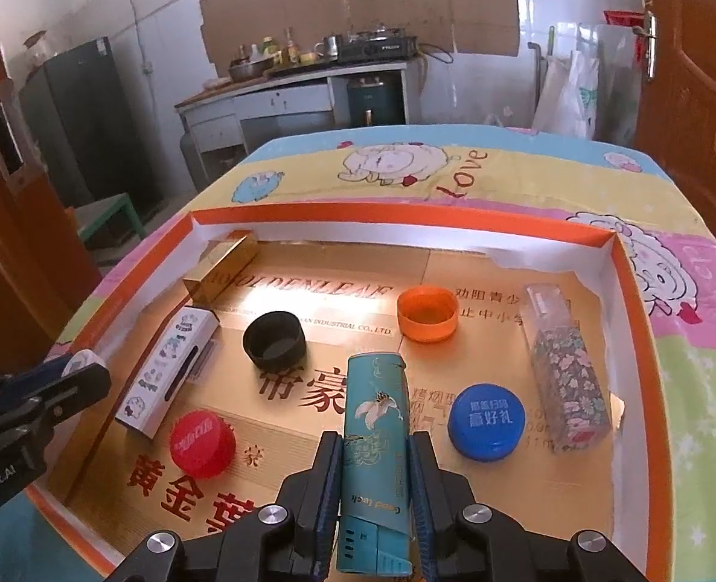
Of the tray @ (636, 320) and the spot at (204, 73), which has the smaller depth?
It looks like the tray @ (636, 320) is nearer.
the depth at the teal lighter @ (377, 447)? (in cm)
Around 11.1 centimetres.
Quick sanity check: the red cap @ (203, 444) more than 20 centimetres out from the camera?
No
Please tell me the depth of the black cap @ (275, 341) as seen from the camera. (in cm)
The black cap @ (275, 341) sits about 18.3 centimetres away.
Can you estimate how far the blue cap @ (486, 421) is from the black cap @ (275, 341)? (in cm)
Estimated: 10.9 centimetres.
how far the spot at (94, 293) from the orange cap @ (426, 314)
(in cm)
It's about 28.5 centimetres.
Distance of the teal lighter @ (377, 447) relative to the spot at (591, 213)? (in cm)
Estimated: 26.0 centimetres.
Camera distance of the blue cap @ (486, 421)? (in cm)
Roughly 12.3 centimetres from the viewpoint.
